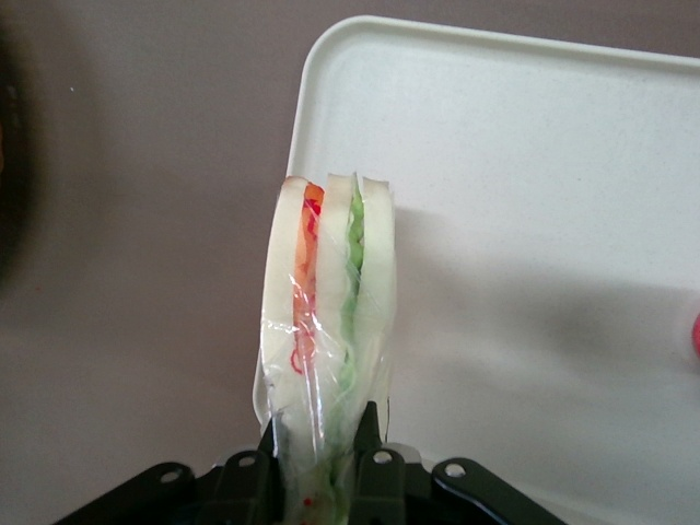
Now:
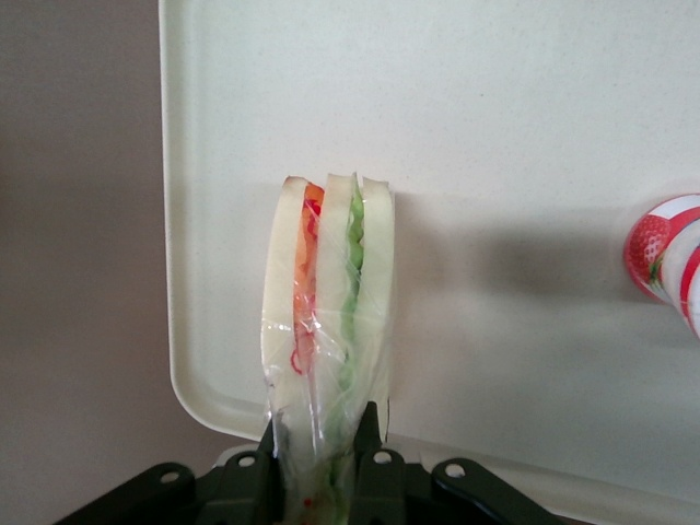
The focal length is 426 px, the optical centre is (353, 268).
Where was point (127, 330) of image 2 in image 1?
[212, 346]
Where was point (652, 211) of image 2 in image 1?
out of view
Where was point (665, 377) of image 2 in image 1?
out of view
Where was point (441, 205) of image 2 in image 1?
[530, 269]
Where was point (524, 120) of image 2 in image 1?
[615, 205]
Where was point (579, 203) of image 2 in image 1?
[657, 282]
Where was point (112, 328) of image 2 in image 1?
[197, 342]
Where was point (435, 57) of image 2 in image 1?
[542, 143]
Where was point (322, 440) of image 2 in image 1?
moved
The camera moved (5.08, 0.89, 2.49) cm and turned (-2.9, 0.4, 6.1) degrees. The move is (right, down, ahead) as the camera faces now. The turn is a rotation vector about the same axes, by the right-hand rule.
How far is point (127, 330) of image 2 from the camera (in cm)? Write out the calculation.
Match in image 1: (212, 346)
Lens distortion: small
With the camera's turn undone = (212, 346) rotated by (2.9, -0.4, -6.1) degrees = (218, 339)
Disparity in x = 218 − 127 = 91 px
Pixels from centre = 218 − 353 = -135 px
Depth = (focal length × move right − pixels from centre × move ahead) ÷ disparity = (426 × 5.08 − (-135) × 2.49) ÷ 91 = (2164.08 − (-336.15)) ÷ 91 = 2500.23 ÷ 91 = 27.5 cm
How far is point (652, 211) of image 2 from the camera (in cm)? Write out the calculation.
Match in image 1: out of view, so can't triangulate
Depth ≈ 18.1 cm
